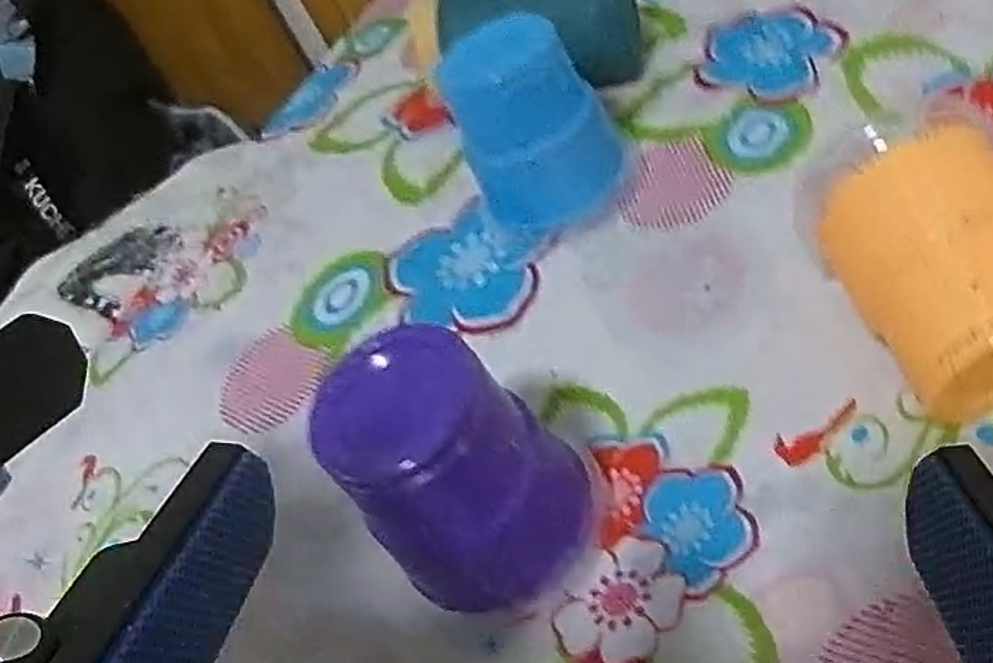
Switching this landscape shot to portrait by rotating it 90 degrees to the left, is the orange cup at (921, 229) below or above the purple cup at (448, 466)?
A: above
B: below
A
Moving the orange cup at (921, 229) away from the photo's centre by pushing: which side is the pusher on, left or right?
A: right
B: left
B
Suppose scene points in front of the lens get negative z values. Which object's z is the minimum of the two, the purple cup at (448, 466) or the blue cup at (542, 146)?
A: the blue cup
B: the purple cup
A
